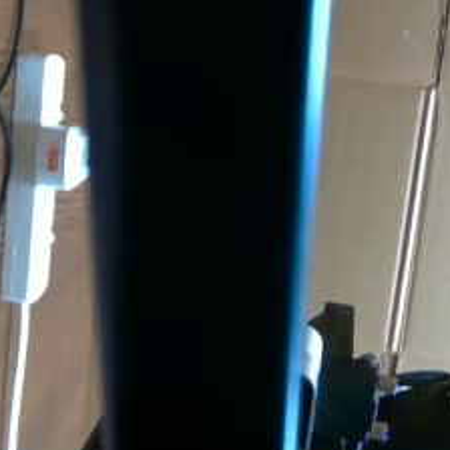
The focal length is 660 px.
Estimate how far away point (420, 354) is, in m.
0.940
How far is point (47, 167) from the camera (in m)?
0.509
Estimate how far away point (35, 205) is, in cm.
53.0
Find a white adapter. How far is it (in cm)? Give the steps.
Location: (49, 163)
Endpoints: (38, 297), (57, 55)
Size in the image = sqrt((57 - 38)^2 + (297 - 55)^2) = 243 px
Real size ≈ 20.5 cm
Depth = focal length * real size / size in the image = 660 * 20.5 / 243 = 55.7 cm
